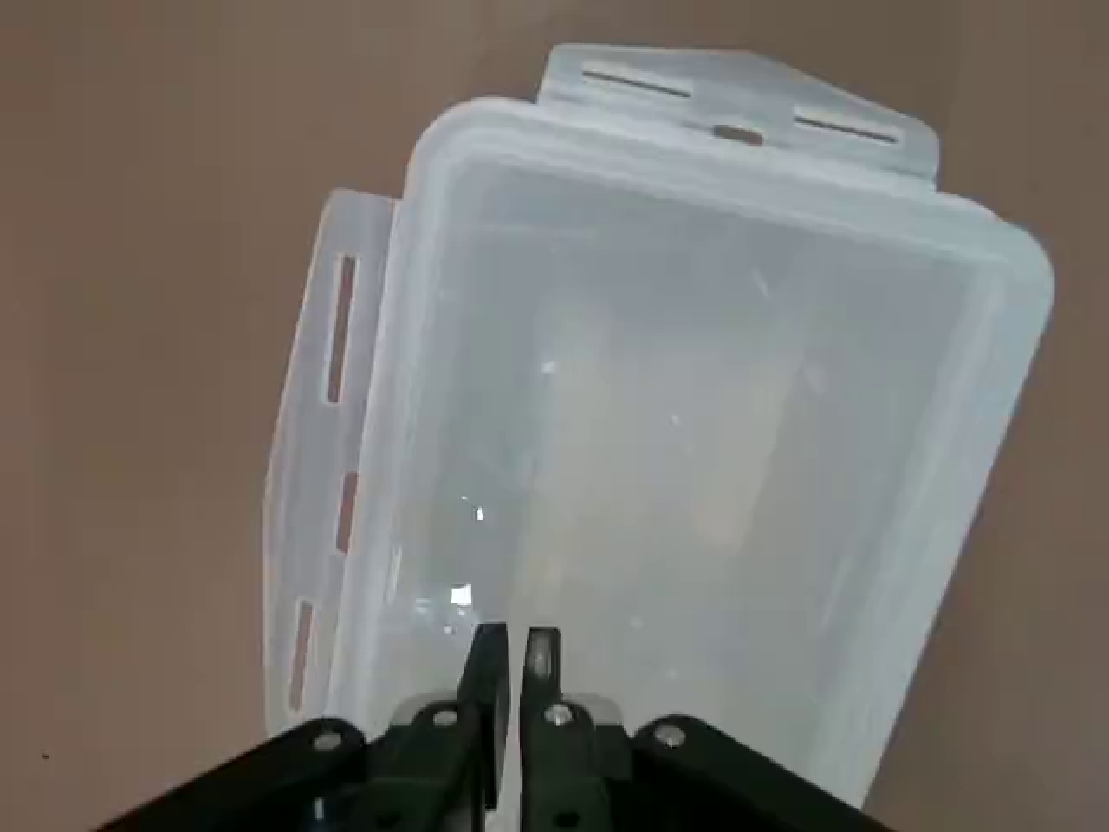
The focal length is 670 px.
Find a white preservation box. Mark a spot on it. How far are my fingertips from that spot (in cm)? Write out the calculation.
Where the fingertips would meet: at (520, 654), depth ≈ 15.6 cm
White preservation box: at (671, 408), depth ≈ 28.6 cm
Forward = object depth - fingertip depth = 28.6 - 15.6 = 13.0 cm
Right of the fingertips ≈ 5.7 cm
Down from the fingertips ≈ -5.9 cm
Distance = √(forward² + right² + down²) = √(13.0² + 5.7² + (-5.9)²) = 15.4 cm
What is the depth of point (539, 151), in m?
0.17
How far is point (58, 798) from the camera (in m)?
0.35
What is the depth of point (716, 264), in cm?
26.3
